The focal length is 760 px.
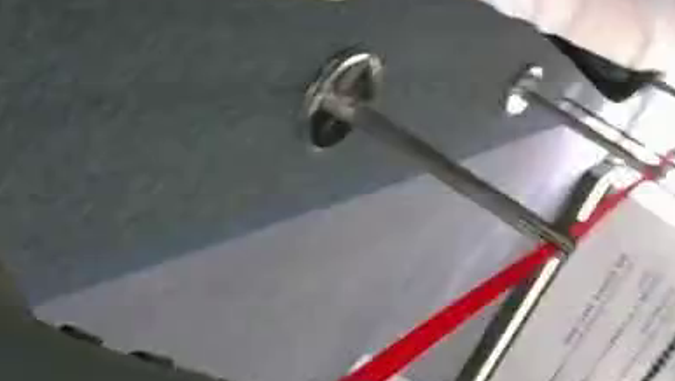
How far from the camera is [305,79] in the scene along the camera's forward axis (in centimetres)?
204.9

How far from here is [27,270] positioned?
1.622 metres

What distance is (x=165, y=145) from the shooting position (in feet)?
5.779

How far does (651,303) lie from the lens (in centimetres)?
528.8
